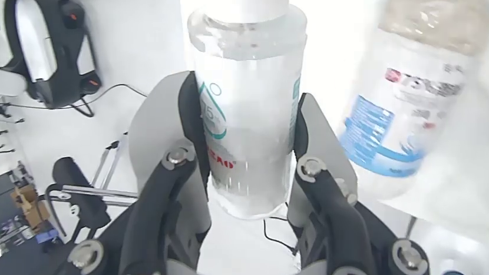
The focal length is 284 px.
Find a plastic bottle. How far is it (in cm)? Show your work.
Location: (416, 71)
Opposite edges: (374, 33), (467, 78)
Span in pixels = √((467 − 374)² + (78 − 33)²) = 103 px
True span ≈ 5.7 cm
Depth = focal length × true span ÷ span in pixels = 284 × 5.7 ÷ 103 = 15.7 cm
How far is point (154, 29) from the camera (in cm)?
134.8
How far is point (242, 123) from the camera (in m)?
0.096
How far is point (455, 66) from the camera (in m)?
0.151
